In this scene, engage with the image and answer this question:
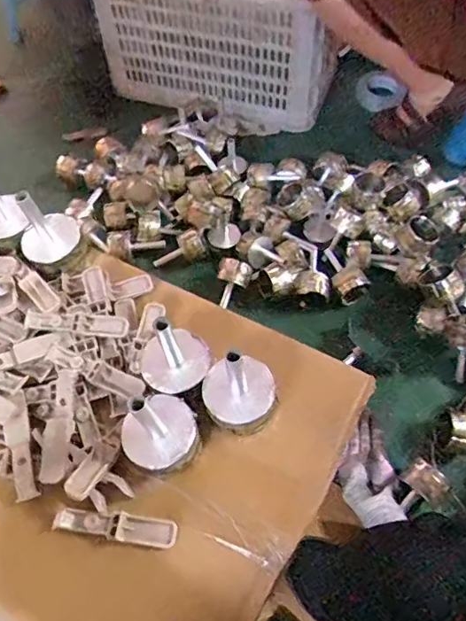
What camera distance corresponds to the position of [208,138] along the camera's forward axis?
45.31 inches

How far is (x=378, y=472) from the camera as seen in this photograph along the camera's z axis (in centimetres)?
74.6

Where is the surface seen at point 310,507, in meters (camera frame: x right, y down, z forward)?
(0.064, 0.162, 0.420)

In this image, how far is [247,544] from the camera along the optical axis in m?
0.406

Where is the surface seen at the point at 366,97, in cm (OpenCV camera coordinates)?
(31.9, -50.8, 121.5)

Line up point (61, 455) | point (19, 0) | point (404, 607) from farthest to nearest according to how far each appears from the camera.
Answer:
point (19, 0), point (404, 607), point (61, 455)

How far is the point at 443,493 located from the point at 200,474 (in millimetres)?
425

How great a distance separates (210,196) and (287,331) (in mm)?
329

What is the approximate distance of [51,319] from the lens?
49.4 cm

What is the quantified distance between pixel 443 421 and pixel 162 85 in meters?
1.026

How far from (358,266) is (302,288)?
0.427 feet

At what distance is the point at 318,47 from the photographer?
1.086 meters

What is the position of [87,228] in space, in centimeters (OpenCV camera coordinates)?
(-28.7, -16.2, 99.7)

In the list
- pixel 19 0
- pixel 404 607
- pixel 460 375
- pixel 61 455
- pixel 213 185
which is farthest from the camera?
pixel 19 0

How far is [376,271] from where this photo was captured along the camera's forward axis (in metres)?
0.931

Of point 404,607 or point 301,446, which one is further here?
point 404,607

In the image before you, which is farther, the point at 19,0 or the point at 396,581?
the point at 19,0

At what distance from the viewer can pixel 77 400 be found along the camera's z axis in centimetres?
45.8

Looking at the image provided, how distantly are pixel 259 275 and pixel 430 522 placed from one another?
0.473m

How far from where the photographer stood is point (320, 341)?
0.891 m

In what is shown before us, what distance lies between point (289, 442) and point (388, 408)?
1.446 ft

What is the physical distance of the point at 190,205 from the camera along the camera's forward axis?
978mm

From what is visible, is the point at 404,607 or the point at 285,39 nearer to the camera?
the point at 404,607
